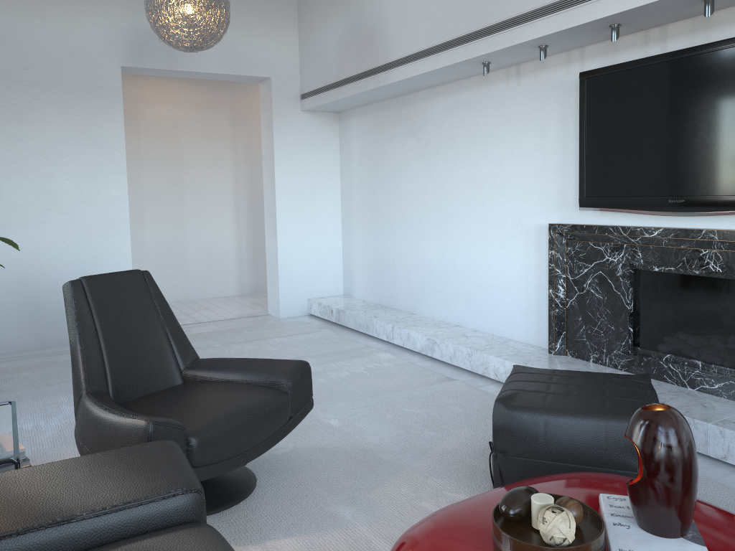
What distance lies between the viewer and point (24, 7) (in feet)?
15.3

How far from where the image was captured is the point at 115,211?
5.08 m

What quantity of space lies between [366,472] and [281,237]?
3499 millimetres

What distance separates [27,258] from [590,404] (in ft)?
13.9

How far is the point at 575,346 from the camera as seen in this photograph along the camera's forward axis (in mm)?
3622

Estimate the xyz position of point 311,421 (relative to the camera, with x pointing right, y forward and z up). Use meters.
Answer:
(-0.28, 3.13, -0.84)

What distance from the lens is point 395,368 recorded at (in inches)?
159

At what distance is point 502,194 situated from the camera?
412 cm

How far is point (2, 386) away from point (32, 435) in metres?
1.03

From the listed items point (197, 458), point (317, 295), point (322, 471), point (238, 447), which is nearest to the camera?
point (197, 458)

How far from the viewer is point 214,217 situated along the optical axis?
23.3ft

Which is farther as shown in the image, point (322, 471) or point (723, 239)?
point (723, 239)

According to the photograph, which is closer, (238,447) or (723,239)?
(238,447)

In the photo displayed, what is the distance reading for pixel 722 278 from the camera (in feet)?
9.50

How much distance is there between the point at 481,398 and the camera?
3418mm

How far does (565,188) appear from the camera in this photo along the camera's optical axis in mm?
3652

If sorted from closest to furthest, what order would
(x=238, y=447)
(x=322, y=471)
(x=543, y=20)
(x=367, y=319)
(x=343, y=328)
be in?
(x=238, y=447) < (x=322, y=471) < (x=543, y=20) < (x=367, y=319) < (x=343, y=328)

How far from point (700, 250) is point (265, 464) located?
217 centimetres

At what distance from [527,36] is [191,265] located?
4.80m

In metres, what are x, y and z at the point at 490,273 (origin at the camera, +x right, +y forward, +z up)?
(0.83, 4.27, -0.16)

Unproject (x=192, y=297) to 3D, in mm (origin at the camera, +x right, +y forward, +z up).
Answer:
(-1940, 7030, -524)

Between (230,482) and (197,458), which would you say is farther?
(230,482)

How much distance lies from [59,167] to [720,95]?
174 inches
